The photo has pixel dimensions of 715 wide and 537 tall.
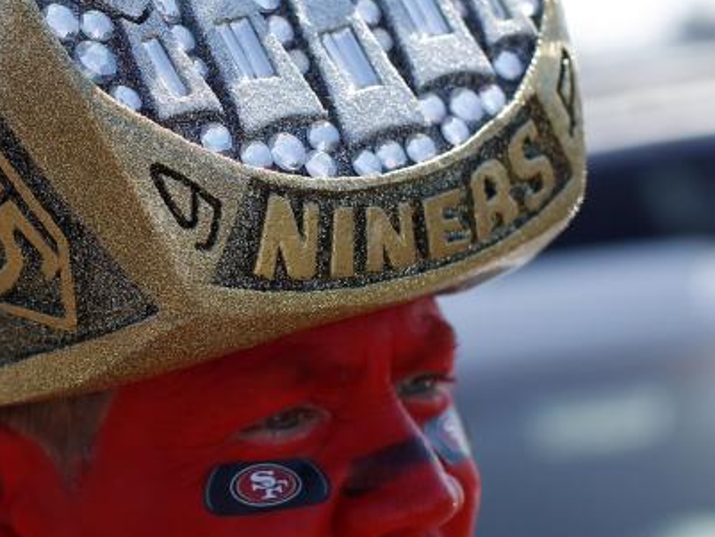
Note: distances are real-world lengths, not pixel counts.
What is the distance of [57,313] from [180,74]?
195 mm

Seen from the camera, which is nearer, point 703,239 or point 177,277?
point 177,277

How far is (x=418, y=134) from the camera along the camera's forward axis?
147cm

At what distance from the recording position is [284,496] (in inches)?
60.7

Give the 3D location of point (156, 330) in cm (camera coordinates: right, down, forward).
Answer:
(-14, 4, 138)

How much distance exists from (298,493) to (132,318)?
0.79 ft

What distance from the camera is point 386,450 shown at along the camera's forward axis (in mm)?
1577

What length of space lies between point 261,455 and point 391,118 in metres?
0.29

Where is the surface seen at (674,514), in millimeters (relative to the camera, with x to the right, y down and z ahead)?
(651, 507, 4186)

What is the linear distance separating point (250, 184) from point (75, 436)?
0.31m

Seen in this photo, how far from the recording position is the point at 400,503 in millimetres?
1550

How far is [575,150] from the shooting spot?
5.26 feet

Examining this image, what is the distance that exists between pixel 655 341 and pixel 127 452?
3116mm

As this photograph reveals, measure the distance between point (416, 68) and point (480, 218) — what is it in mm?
122

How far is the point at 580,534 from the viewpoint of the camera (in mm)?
4148

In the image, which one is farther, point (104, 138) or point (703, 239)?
point (703, 239)

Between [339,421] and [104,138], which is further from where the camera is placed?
[339,421]

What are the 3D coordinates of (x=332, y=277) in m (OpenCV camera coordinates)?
(-0.02, 0.01, 1.41)

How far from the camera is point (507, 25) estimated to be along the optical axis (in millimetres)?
1573

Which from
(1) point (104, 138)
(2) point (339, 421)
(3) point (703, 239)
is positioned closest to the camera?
(1) point (104, 138)

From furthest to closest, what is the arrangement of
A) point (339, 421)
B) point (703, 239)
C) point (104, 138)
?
point (703, 239) > point (339, 421) > point (104, 138)

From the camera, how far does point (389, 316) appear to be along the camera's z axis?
158cm

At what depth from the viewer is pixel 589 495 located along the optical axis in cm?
424
